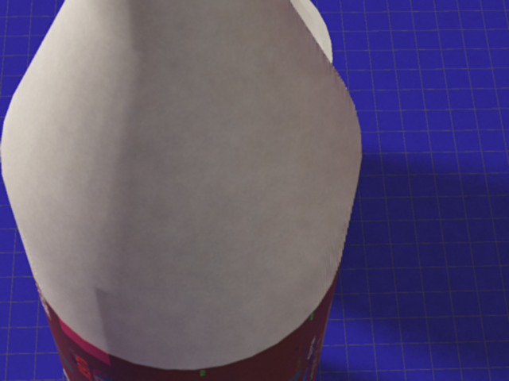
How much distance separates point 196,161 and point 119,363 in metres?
0.073

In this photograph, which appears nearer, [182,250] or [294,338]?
[182,250]

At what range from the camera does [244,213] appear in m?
0.212

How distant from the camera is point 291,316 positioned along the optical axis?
0.250 metres

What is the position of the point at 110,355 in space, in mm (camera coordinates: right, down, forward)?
(-32, 37, 256)

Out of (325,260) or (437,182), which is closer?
(325,260)

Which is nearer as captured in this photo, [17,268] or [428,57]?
[17,268]

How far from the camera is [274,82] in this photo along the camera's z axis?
202mm

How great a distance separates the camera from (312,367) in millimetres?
308

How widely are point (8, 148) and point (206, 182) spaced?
0.165 ft

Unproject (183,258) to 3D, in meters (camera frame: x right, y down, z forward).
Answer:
(-0.013, 0.013, 0.216)

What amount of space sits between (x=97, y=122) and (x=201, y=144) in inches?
0.74

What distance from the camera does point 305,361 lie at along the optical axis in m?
0.291

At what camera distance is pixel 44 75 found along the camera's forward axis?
212 millimetres

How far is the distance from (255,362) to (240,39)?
0.094 meters

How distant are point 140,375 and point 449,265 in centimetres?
20.3

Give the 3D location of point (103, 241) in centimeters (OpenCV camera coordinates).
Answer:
(-2.9, 1.0, 21.6)

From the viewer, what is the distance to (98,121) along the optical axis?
7.92 inches

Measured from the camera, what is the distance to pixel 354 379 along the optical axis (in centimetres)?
41.2

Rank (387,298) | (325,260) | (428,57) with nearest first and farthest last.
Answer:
(325,260)
(387,298)
(428,57)

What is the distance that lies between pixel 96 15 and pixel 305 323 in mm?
101

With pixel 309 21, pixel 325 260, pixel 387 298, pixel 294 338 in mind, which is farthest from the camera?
pixel 387 298

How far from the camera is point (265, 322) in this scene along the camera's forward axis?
0.796 ft
